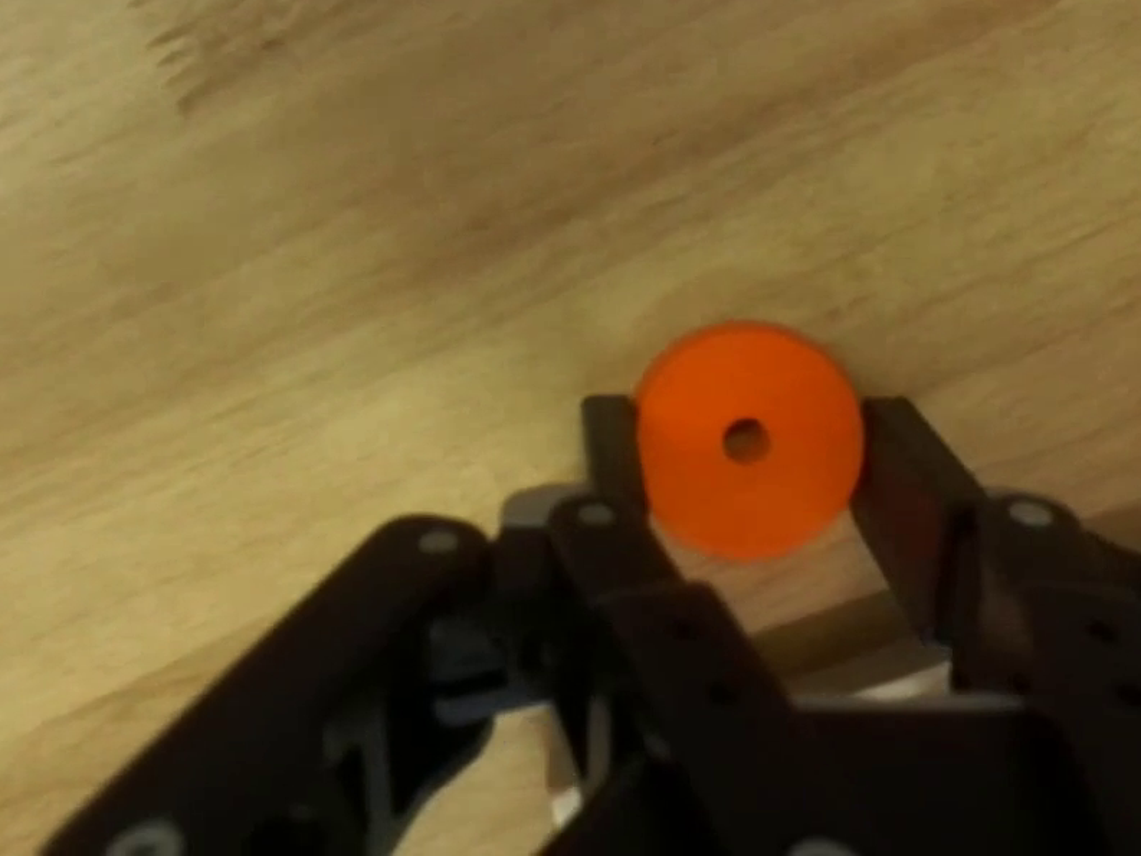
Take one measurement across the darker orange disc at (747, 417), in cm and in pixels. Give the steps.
Physical span ≈ 3.6 cm
Edges: (734, 323), (767, 556)
Apparent span = sqrt((767 - 734)^2 + (556 - 323)^2) = 235 px
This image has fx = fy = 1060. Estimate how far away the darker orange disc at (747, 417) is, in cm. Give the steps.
Depth = focal length * physical span / apparent span = 1060 * 3.6 / 235 = 16.2 cm
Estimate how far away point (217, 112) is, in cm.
16.6
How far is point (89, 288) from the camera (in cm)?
16.9
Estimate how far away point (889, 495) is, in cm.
15.2
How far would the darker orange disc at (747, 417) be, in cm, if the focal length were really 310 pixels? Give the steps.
Depth = focal length * physical span / apparent span = 310 * 3.6 / 235 = 4.7 cm
